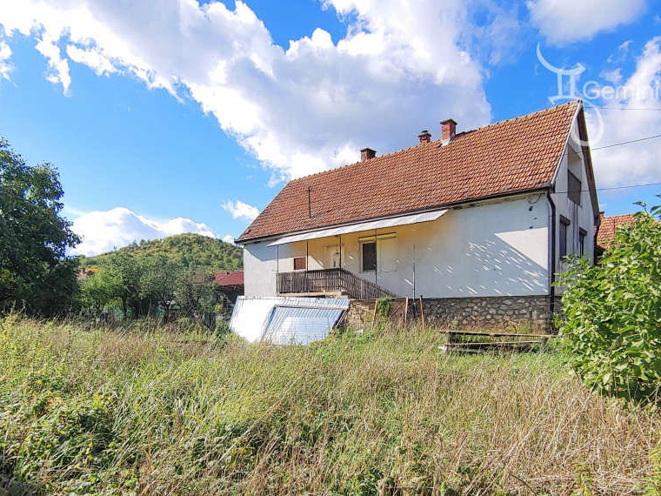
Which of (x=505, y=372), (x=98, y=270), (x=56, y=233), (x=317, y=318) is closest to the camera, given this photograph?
(x=505, y=372)

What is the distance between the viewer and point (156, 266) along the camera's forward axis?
25796mm

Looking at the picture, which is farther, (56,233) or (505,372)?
(56,233)

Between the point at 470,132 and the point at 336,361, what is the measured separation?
14.4 m

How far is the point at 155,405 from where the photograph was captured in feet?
12.6

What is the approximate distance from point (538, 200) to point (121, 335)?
12142 millimetres

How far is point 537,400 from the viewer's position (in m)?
3.68

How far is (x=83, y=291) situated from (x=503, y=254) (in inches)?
886

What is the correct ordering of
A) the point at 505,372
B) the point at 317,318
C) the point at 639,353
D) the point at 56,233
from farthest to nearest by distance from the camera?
the point at 56,233
the point at 317,318
the point at 505,372
the point at 639,353

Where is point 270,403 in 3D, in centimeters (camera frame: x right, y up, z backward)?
(-63, -163, -411)

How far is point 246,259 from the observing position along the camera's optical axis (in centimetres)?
2149

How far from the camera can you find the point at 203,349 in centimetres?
630

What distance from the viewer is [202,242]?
54291 millimetres

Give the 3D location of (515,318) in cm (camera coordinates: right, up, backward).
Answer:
(604, -231, -1249)

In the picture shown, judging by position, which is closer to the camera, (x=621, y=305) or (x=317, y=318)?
(x=621, y=305)

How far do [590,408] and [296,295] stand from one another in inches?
560

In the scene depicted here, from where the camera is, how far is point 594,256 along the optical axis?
60.8 ft

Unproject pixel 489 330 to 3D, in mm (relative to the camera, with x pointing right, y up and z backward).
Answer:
(5390, -2784, -12995)

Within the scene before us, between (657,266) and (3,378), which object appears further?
(3,378)

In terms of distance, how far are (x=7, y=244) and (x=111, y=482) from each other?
50.1ft

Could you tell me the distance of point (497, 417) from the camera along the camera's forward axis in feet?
11.8

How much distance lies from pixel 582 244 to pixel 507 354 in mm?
12517

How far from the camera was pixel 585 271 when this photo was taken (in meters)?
3.92
